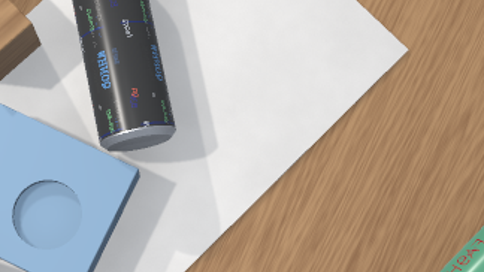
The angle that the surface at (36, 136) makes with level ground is 0°.
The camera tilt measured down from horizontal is 79°.
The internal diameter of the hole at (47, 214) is 4.7 cm.
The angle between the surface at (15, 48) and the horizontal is 89°.
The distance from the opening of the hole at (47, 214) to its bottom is 0.7 cm.
